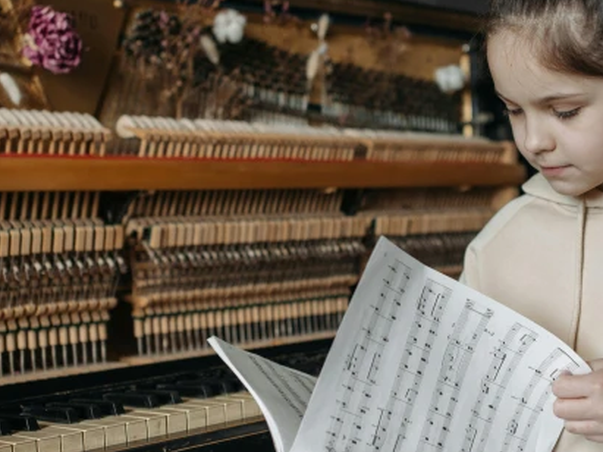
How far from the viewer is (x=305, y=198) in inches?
95.8

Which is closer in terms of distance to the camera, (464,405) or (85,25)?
(464,405)

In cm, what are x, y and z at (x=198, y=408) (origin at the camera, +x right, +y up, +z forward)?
(-18, -32, 184)

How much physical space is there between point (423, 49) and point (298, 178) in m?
0.83

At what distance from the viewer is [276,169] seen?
7.43ft

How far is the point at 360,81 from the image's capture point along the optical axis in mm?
2773

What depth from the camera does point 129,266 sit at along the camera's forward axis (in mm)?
2139

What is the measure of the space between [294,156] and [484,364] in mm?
1169

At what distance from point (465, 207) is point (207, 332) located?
2.91ft

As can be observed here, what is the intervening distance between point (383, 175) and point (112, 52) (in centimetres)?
68

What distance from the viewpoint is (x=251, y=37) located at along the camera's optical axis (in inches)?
100

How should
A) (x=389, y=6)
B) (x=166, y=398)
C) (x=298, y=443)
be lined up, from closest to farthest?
(x=298, y=443) < (x=166, y=398) < (x=389, y=6)

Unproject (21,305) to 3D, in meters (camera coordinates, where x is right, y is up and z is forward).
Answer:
(-0.52, -0.15, 1.95)

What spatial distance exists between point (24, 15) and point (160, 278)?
0.59m

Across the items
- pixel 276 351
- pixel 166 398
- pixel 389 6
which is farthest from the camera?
pixel 389 6

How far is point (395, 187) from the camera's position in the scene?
100 inches

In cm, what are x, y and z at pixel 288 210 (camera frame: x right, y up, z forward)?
(-3, 4, 241)

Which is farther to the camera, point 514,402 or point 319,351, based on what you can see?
point 319,351

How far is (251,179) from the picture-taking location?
2214 mm

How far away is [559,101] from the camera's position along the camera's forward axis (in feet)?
4.33

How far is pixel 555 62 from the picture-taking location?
1.31 m

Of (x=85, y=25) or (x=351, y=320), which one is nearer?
(x=351, y=320)

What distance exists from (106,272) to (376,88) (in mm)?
1052
